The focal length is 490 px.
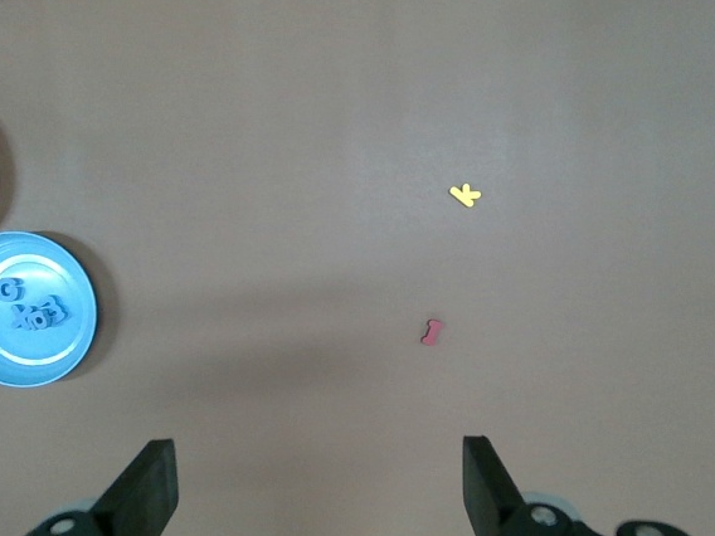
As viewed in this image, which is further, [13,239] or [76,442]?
[76,442]

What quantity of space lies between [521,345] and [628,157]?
26.3 centimetres

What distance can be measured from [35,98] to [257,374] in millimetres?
446

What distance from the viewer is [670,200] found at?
0.594 meters

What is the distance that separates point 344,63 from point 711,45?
1.432ft

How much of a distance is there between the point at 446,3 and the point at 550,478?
2.001 ft

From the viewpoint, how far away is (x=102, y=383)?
24.93 inches

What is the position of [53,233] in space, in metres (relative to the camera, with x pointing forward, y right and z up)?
(0.617, -0.390, 0.044)

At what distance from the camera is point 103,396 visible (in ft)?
2.084

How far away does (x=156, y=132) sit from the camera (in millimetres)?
603

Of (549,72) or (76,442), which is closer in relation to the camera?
(549,72)

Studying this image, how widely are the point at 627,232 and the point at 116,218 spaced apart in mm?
639

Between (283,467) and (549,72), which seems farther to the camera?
(283,467)

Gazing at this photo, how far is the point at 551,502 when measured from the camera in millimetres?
632

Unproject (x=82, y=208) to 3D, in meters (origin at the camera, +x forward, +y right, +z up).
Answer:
(0.613, -0.350, 0.076)

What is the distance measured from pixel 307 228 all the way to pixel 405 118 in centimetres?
18.0

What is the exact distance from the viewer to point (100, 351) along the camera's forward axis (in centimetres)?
62.9

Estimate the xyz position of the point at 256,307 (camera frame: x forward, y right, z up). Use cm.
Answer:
(61.9, -12.9, -5.0)

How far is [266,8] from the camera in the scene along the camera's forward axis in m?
0.586

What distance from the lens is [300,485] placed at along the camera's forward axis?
63.9 cm

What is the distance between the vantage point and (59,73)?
599mm
